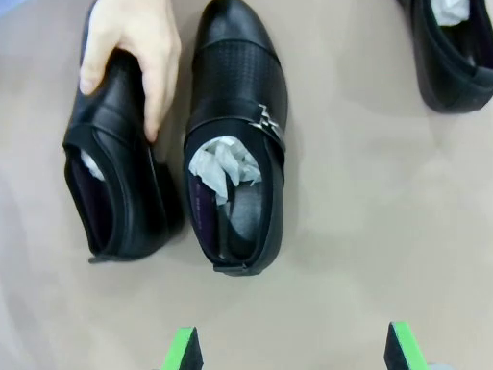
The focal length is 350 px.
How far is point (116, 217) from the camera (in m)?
0.27
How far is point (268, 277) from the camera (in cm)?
35.9
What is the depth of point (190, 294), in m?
0.37
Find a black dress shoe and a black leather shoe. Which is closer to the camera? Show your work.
Black dress shoe: at (240, 98), depth ≈ 26.2 cm
Black leather shoe: at (459, 67), depth ≈ 23.1 cm
Comparison: 23.1 < 26.2
Closer: black leather shoe
